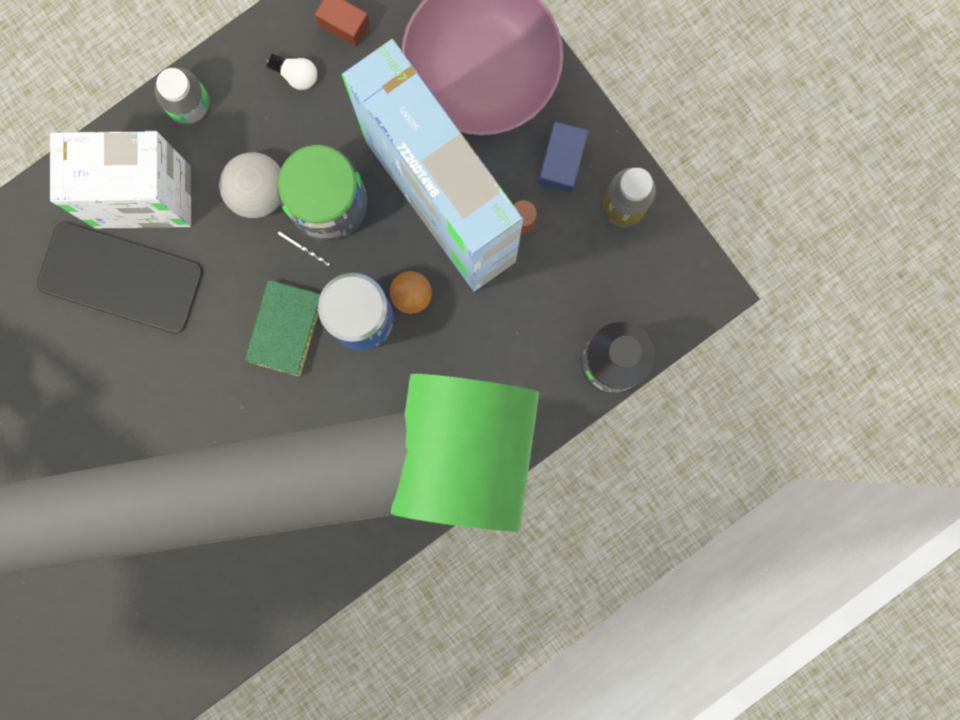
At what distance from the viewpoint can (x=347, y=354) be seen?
1.59 m

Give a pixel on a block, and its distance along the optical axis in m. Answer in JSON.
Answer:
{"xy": [563, 157], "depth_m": 1.564}

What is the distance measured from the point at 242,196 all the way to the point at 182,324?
5.98 inches

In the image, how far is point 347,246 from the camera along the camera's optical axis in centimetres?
159.6

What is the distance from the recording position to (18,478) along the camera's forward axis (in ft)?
5.18

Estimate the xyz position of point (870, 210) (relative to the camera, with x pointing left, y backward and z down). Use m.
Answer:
(-0.563, -2.207, -0.215)

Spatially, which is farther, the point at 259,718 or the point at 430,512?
the point at 259,718

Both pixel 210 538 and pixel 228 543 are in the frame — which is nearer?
pixel 210 538

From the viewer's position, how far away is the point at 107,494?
999mm

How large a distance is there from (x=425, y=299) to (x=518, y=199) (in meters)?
0.15

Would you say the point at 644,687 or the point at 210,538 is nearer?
the point at 210,538

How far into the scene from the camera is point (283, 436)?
0.98 m

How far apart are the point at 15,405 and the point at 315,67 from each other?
1.536 ft

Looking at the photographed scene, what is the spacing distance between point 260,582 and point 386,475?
683 mm

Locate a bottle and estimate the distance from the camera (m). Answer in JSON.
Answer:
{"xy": [629, 197], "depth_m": 1.470}

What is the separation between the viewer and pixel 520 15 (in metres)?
1.60

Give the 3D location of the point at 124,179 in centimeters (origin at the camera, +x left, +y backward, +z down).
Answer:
(33.2, -143.0, -16.8)

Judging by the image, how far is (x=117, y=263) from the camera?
1587mm

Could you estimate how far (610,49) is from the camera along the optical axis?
2.22 meters
